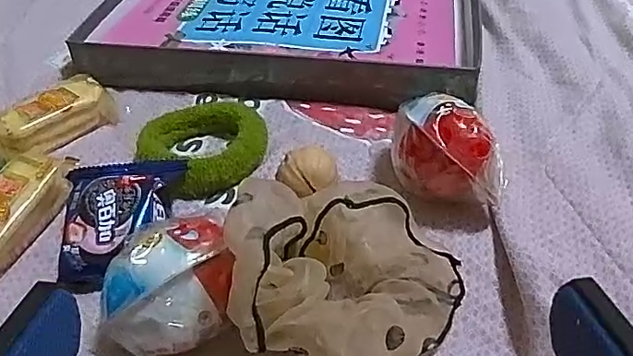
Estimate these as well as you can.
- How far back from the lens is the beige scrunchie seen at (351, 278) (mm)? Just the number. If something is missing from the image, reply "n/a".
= 219
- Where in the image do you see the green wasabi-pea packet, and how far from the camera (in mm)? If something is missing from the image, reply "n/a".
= n/a
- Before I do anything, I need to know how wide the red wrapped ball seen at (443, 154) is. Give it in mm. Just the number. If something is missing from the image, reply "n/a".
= 53
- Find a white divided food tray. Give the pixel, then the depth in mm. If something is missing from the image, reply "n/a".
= n/a
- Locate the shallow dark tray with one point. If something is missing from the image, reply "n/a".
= (268, 81)
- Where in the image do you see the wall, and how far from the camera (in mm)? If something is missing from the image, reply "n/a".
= n/a
